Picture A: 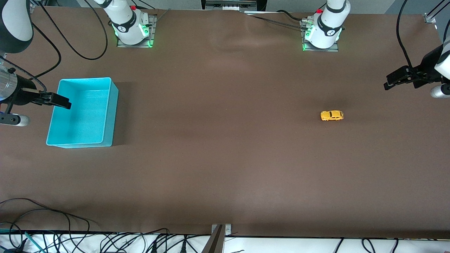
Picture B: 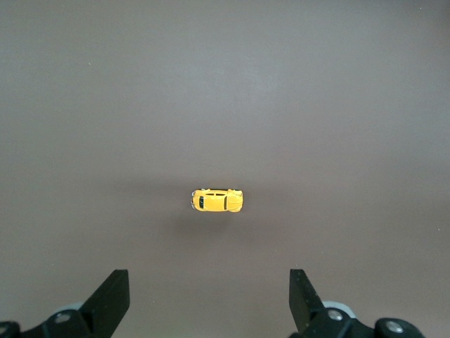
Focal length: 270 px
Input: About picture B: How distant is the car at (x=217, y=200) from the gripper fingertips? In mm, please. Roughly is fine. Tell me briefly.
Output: Roughly 397 mm.
